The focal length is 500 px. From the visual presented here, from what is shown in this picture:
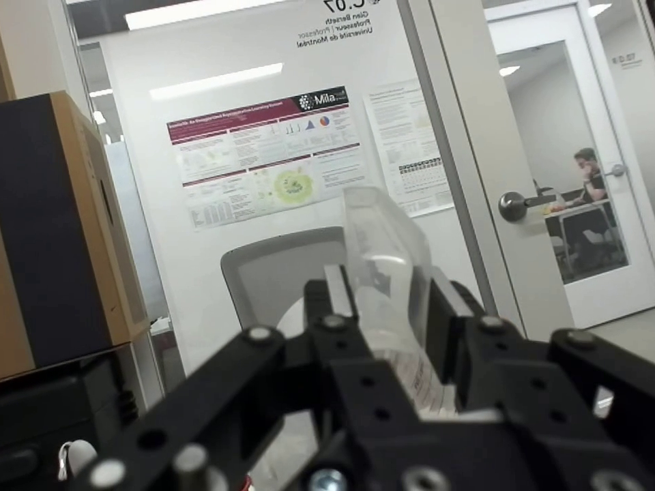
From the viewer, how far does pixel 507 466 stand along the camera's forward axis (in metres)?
0.09

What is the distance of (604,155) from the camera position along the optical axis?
3.17 metres

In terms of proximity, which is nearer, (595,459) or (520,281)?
(595,459)

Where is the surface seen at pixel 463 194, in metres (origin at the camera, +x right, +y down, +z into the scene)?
(0.429, -0.164, 1.635)

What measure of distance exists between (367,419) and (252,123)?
2226mm

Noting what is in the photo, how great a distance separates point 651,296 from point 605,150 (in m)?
0.92

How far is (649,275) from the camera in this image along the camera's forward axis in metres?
3.17

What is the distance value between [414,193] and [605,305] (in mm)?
1550

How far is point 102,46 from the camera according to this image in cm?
206.1

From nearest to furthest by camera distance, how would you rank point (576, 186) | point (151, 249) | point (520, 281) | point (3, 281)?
point (3, 281)
point (520, 281)
point (151, 249)
point (576, 186)

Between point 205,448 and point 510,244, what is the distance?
5.506 ft

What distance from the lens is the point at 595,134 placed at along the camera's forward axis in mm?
3157

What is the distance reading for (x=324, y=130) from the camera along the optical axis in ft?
7.54

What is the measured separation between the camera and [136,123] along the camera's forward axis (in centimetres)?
207.8

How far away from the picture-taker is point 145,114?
82.30 inches

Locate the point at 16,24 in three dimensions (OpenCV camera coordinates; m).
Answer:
(-1.027, -0.733, 1.580)

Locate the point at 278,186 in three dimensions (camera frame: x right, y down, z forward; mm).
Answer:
(-221, -264, 2230)

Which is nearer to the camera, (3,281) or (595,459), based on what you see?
(595,459)

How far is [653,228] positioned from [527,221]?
196.7cm

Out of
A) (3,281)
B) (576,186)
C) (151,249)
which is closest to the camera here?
(3,281)

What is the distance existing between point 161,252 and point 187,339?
1.282ft

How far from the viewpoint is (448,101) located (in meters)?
1.64

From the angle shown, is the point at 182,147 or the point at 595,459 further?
the point at 182,147
